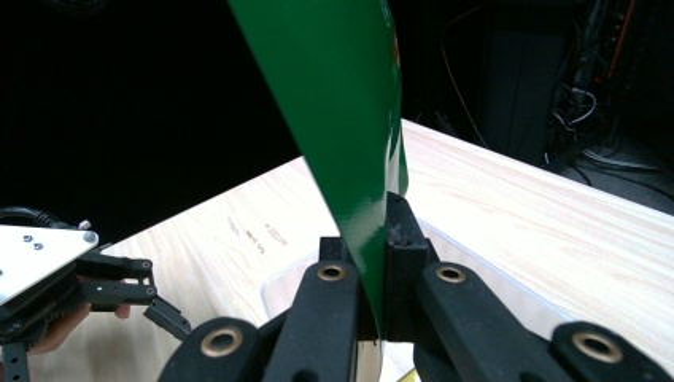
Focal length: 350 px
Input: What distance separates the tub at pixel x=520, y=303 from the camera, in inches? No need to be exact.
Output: 8 in.
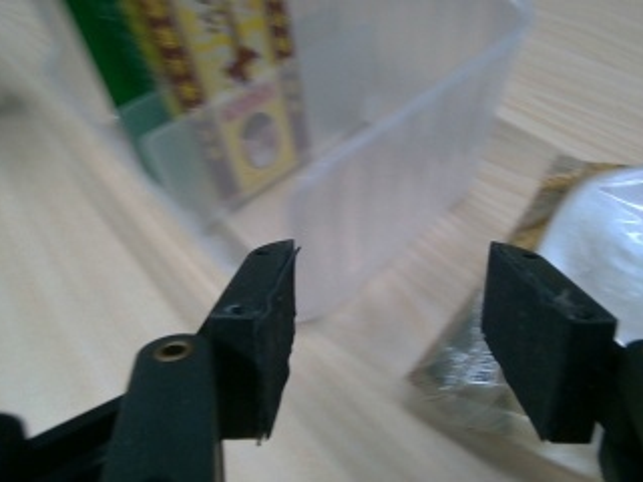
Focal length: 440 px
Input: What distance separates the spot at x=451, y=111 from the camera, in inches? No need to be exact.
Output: 6 in.
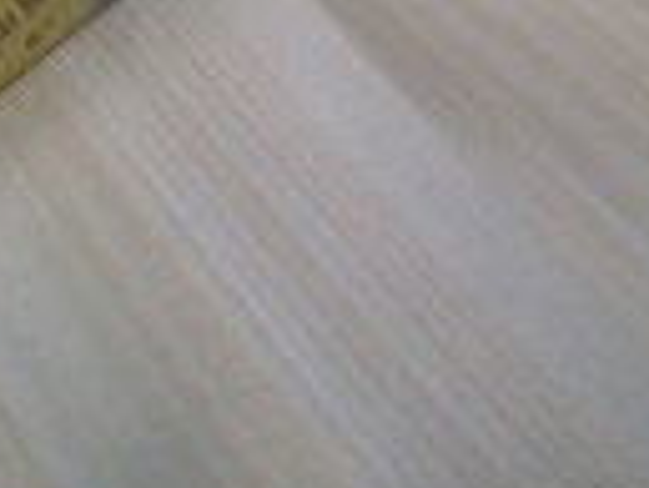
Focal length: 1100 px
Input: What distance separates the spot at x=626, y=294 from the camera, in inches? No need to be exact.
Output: 6 in.
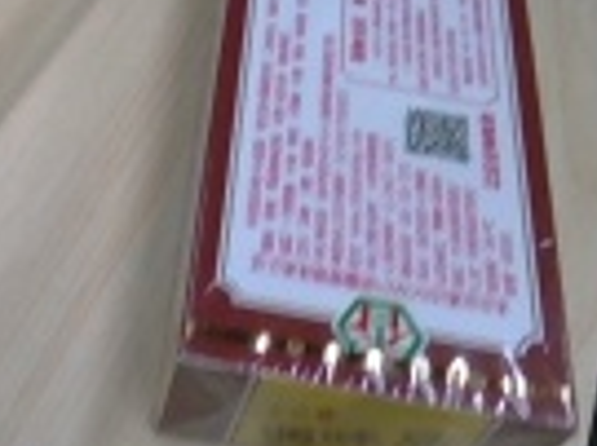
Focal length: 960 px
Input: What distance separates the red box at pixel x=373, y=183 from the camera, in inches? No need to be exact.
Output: 6 in.
